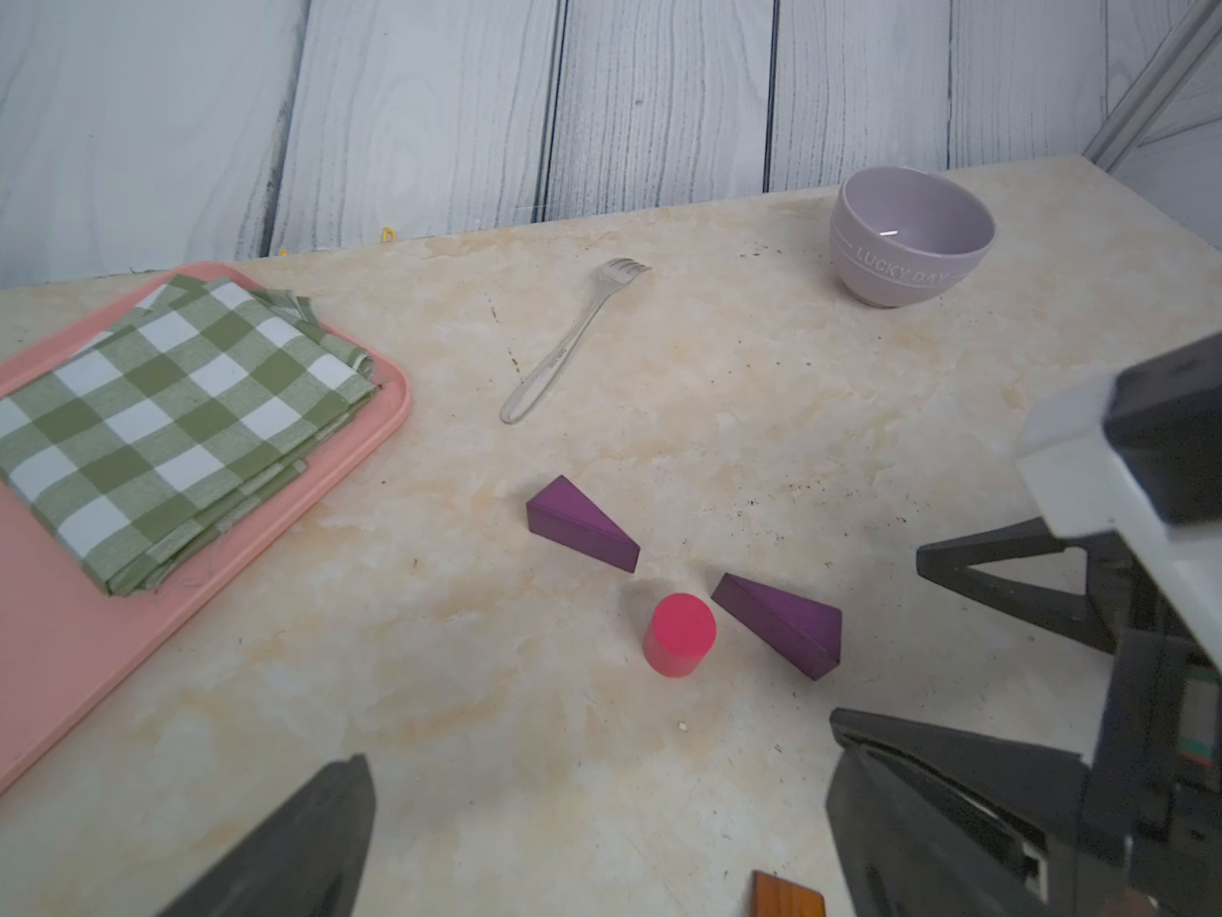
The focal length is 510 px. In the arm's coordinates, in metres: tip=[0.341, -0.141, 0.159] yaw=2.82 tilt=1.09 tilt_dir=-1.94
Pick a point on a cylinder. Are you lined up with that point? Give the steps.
Cylinder: at (678, 635)
Where the gripper would land if lowered straight down: (559, 834)
Offset right in the image ≈ 0.052 m
Offset up in the image ≈ 0.069 m
Image right, in the arm's axes = (cos(yaw), sin(yaw)) = (cos(2.82), sin(2.82)) = (-0.949, 0.316)
Image up, in the arm's axes = (-sin(yaw), cos(yaw)) = (-0.316, -0.949)
Move = offset right · image right + offset up · image up = 0.052 · (-0.949, 0.316) + 0.069 · (-0.316, -0.949) = (-0.071, -0.049) m
Target = tip + move = (0.341, -0.141) + (-0.071, -0.049) = (0.270, -0.190) m
Distance to move = √((-0.071)² + (-0.049)²) = 0.086 m
Lined up (within 0.02 m)? 0.086 ≥ 0.02, so no
